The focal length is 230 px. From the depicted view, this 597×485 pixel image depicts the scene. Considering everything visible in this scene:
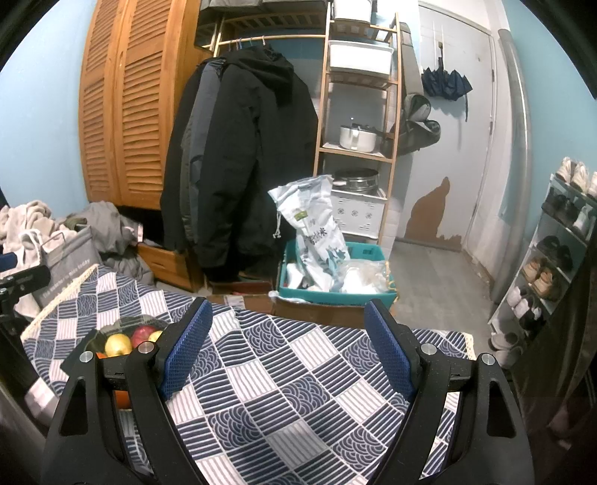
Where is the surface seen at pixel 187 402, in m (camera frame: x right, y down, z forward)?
(-0.170, 0.271, 0.291)

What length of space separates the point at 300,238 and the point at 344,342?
33.1cm

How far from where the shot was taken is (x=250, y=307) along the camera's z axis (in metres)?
0.854

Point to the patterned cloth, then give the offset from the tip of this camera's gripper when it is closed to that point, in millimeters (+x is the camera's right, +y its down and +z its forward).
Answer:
(299,391), offset (18, 239, 229)

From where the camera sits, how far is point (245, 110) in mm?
610

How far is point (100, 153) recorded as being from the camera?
79.8 cm

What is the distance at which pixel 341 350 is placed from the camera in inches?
16.95

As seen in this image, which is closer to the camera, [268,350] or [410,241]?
[268,350]

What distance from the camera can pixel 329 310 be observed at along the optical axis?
2.117 feet

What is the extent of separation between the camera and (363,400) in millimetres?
339

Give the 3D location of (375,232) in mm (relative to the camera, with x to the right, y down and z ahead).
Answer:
(335, -32, 844)

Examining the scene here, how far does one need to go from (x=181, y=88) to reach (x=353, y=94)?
0.754m

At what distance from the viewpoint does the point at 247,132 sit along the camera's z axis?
24.79 inches

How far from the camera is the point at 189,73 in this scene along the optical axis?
0.637 m

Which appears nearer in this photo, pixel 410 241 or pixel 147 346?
pixel 147 346

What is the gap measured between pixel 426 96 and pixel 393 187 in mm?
829

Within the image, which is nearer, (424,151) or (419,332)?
(419,332)

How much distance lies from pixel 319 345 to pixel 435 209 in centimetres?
156.6
